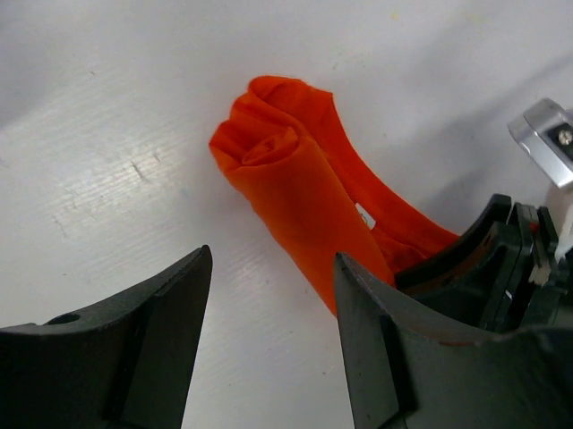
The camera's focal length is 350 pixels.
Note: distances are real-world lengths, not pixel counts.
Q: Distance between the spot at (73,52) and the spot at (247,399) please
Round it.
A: 29 cm.
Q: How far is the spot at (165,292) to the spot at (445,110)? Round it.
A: 28 cm.
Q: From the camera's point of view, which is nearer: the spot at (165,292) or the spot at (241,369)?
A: The spot at (165,292).
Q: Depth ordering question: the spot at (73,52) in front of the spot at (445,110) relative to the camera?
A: Yes.
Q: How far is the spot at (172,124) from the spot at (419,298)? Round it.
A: 20 cm.
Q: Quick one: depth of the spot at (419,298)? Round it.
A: 21 cm.
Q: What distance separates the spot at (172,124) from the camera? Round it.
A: 24 cm.
